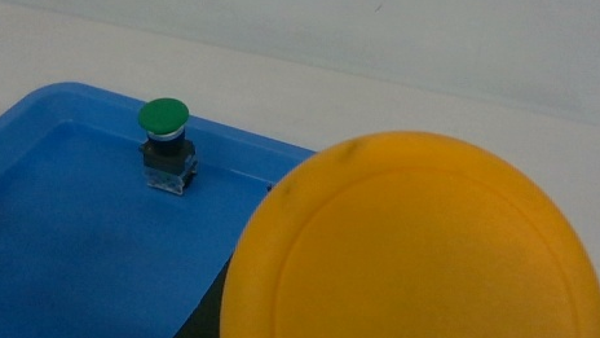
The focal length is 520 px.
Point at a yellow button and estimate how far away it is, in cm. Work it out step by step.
Pixel: (406, 268)
Endpoints: (230, 265), (590, 265)
Apparent size = 590 - 230 = 360 px
Actual size ≈ 4.7 cm
Distance from the camera = focal length · actual size / apparent size = 520 · 4.7 / 360 = 6.8 cm
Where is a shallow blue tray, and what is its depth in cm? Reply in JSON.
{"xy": [96, 262], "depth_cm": 37.2}
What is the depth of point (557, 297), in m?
0.064
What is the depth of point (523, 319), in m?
0.062
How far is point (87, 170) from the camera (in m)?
0.439
